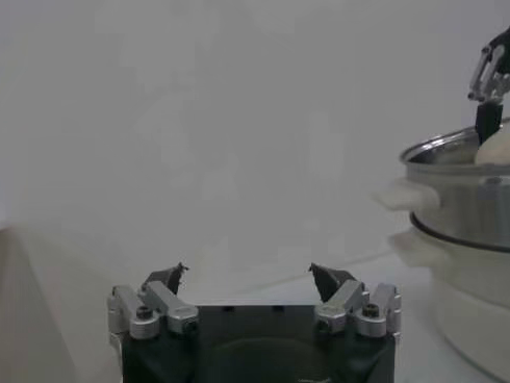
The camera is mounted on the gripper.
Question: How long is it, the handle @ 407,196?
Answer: Approx. 67 mm.

